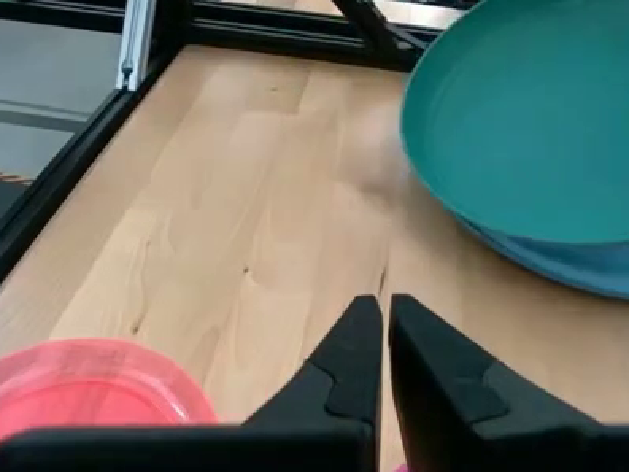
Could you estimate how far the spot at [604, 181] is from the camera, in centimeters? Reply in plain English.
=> The spot at [604, 181] is at a depth of 32.9 centimeters.
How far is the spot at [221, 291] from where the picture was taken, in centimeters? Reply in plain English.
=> Measured from the camera, the spot at [221, 291] is 31.5 centimeters away.
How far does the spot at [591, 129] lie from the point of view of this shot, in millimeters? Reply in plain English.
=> Seen from the camera, the spot at [591, 129] lies at a depth of 348 millimeters.
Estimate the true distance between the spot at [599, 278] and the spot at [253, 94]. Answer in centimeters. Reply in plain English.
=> In the real scene, the spot at [599, 278] and the spot at [253, 94] are separated by 32.7 centimeters, point to point.
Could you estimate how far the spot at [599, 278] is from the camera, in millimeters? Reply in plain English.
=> Seen from the camera, the spot at [599, 278] lies at a depth of 318 millimeters.
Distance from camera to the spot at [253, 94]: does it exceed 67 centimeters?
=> nope
